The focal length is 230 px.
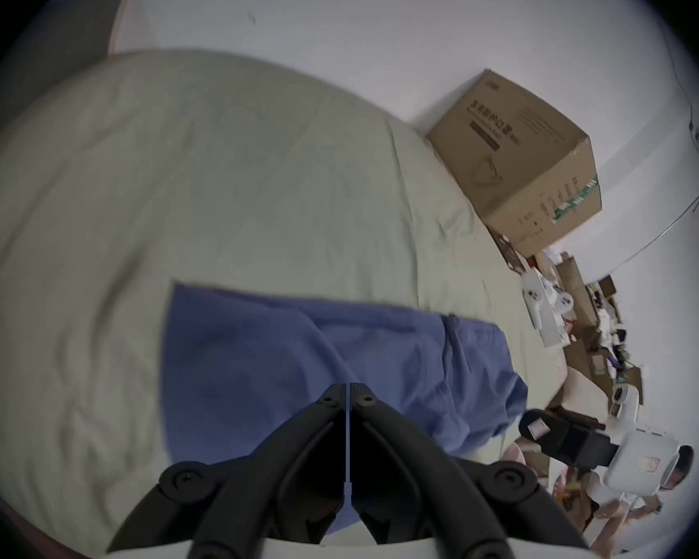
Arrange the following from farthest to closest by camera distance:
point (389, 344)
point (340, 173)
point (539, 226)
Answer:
point (539, 226)
point (340, 173)
point (389, 344)

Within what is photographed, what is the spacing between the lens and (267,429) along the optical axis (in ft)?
0.406

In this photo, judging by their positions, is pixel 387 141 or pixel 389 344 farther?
pixel 387 141

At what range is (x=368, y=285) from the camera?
0.772 feet

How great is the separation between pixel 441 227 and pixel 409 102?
0.803 meters

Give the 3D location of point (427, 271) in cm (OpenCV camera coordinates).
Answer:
(10.9, -1.2, 31.2)

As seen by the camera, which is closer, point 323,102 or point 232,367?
point 232,367

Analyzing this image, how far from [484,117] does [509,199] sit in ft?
1.320

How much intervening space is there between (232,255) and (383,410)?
15.7 centimetres

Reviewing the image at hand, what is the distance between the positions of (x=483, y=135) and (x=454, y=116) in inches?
9.07

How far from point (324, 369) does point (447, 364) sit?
148 mm

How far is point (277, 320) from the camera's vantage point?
16.2 cm

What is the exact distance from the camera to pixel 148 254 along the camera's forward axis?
0.131m

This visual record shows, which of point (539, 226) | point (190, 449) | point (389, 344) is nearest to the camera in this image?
point (190, 449)

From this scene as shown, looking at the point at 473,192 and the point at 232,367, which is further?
the point at 473,192

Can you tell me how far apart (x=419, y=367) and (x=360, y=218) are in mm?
186

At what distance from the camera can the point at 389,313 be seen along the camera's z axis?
224 millimetres

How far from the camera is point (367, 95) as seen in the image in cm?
77.5

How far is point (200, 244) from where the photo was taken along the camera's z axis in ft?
0.522

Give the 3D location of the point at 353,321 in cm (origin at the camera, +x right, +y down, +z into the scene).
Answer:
(0.4, 3.6, 19.9)

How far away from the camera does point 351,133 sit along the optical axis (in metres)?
0.422

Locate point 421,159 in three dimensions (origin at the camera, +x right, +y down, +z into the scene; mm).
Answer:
(208, -348, 597)

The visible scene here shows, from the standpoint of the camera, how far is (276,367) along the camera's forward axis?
0.147 m
